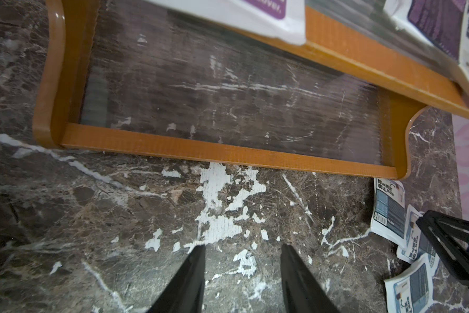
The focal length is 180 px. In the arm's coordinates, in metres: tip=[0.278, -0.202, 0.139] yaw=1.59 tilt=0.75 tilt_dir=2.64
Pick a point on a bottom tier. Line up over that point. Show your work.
Bottom tier: pixel (230, 156)
Where the gripper would land: (199, 218)
Error right in the picture ≈ 0.028 m
Error up in the picture ≈ 0.065 m
Picture right, in the arm's axes = (cos(yaw), sin(yaw)) = (cos(1.59), sin(1.59)) = (-0.019, 1.000)
Picture up, in the arm's axes = (-sin(yaw), cos(yaw)) = (-1.000, -0.019)
Move = error right × picture right + error up × picture up = 0.028 × (-0.019, 1.000) + 0.065 × (-1.000, -0.019) = (-0.066, 0.027) m
Target = tip + move = (0.278, -0.202) + (-0.066, 0.027) = (0.212, -0.175) m
Length of the move = √((-0.066)² + 0.027²) = 0.071 m
Lined up before moving (within 0.02 m)? 0.071 ≥ 0.02, so no
